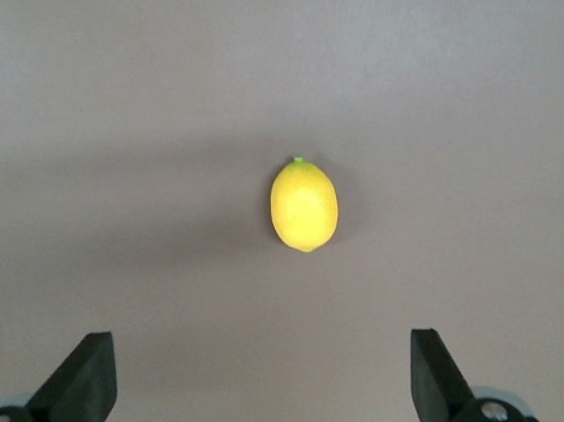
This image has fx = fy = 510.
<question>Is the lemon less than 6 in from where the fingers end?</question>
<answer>no</answer>
